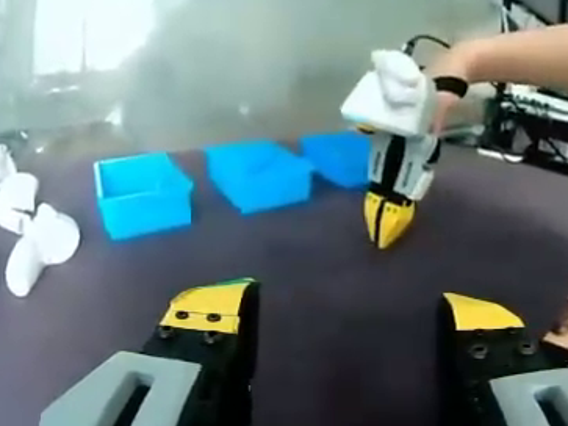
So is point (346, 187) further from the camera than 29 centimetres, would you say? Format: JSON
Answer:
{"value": true}
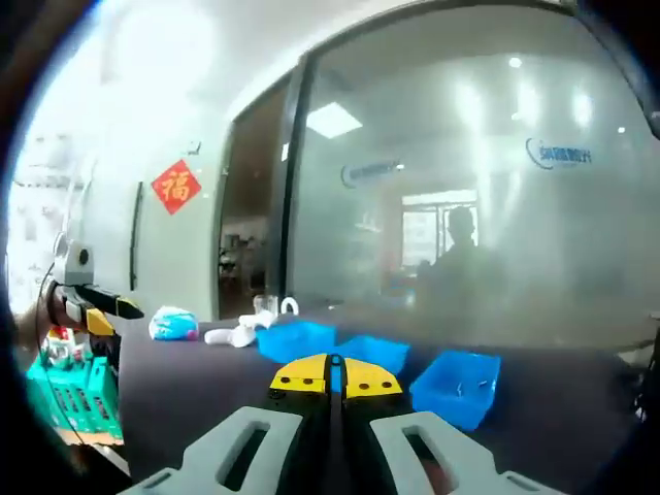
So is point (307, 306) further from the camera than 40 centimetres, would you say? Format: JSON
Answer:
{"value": true}
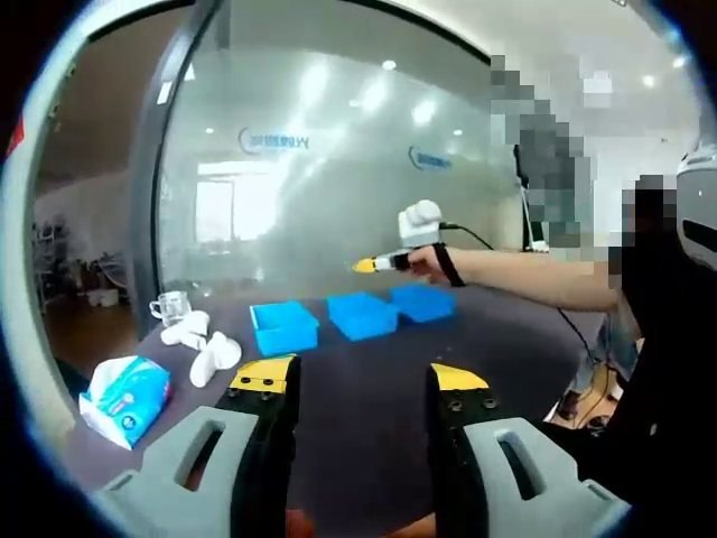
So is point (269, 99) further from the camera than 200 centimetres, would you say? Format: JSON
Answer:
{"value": false}
